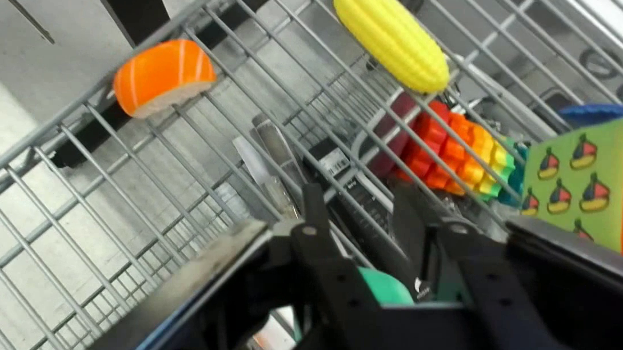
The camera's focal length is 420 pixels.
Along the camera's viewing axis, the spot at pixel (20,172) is 262 mm out.
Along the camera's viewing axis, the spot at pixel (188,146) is 960 mm out.
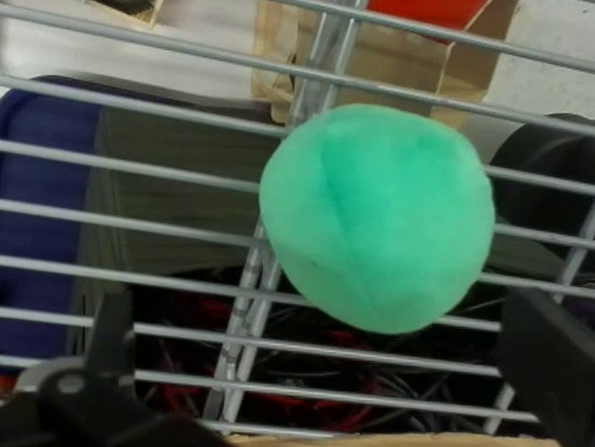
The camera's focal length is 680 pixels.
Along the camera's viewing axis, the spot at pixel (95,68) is 586 mm out.
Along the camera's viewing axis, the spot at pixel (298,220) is 184 mm out.
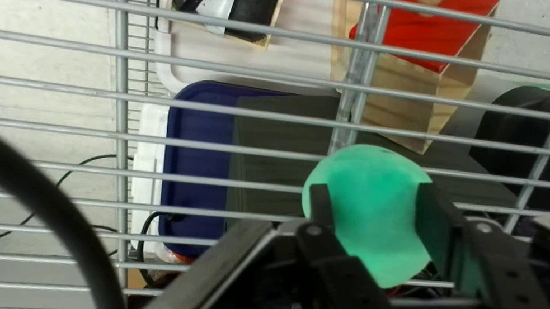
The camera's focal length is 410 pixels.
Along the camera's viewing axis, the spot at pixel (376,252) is 163 mm out.
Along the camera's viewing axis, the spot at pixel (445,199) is 145 mm out.
